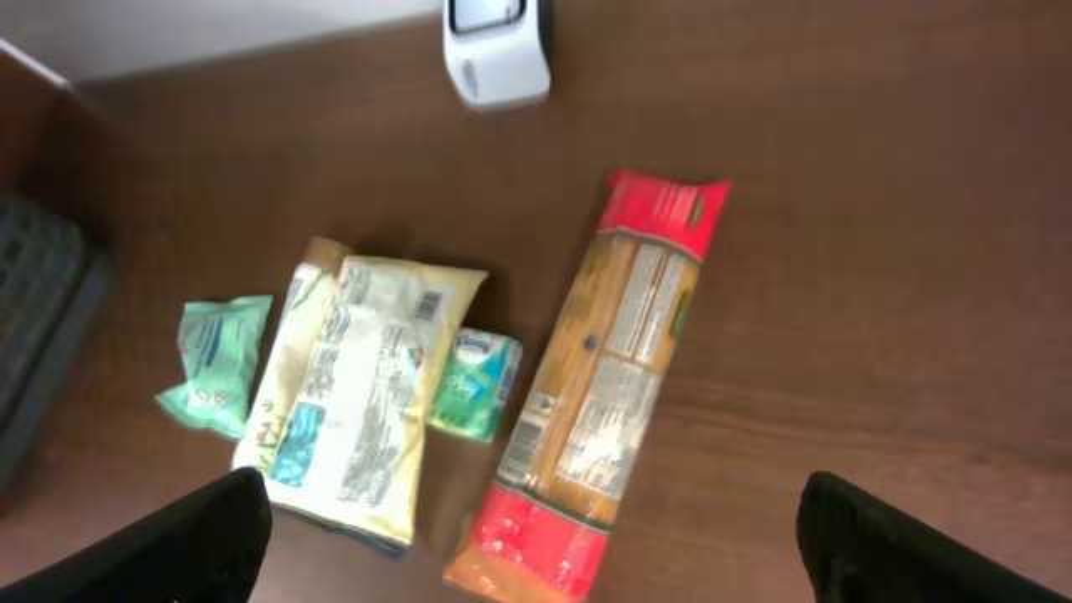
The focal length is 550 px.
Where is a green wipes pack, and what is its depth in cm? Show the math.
Position in the image: (221, 327)
Edges: (197, 427), (223, 304)
Apparent span = sqrt((223 - 197)**2 + (427 - 304)**2) = 126 px
True span ~ 11.5 cm
Depth = focal length * true span / apparent span = 550 * 11.5 / 126 = 50.2 cm
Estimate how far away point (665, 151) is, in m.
0.440
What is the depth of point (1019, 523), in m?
0.279
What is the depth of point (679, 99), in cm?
45.5
